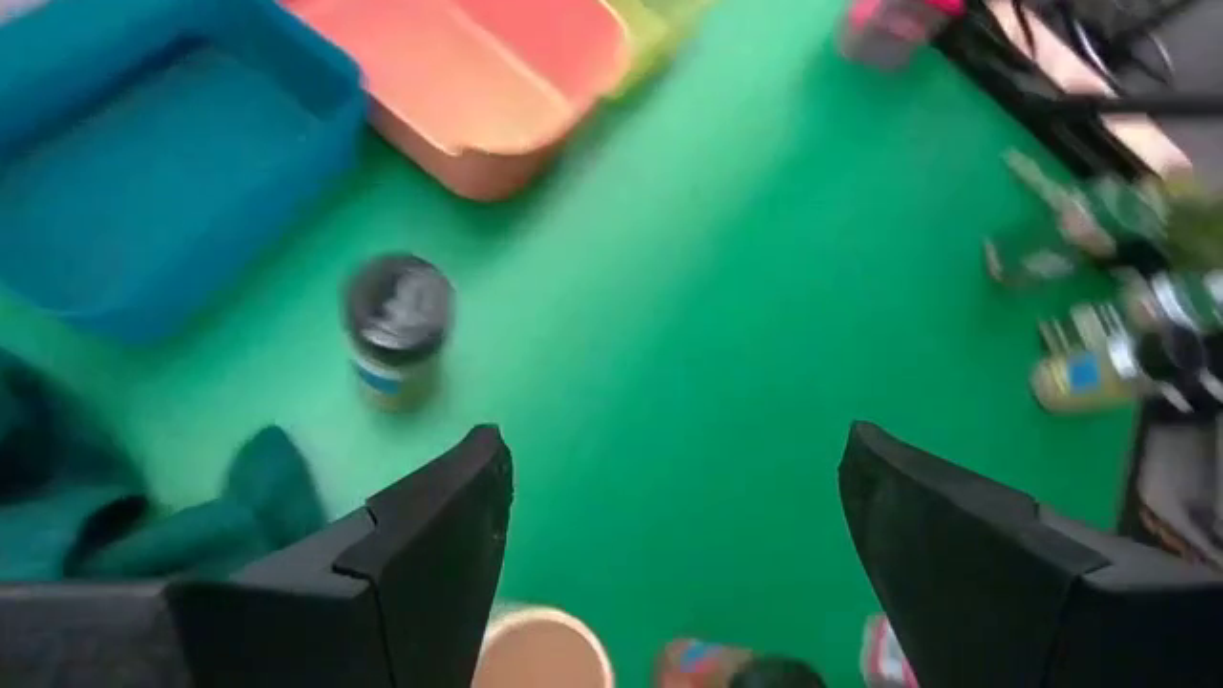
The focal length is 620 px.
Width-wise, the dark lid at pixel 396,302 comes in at 0.041 m.
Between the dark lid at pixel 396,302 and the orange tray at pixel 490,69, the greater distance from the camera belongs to the orange tray.
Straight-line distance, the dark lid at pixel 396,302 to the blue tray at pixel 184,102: 0.220 m.
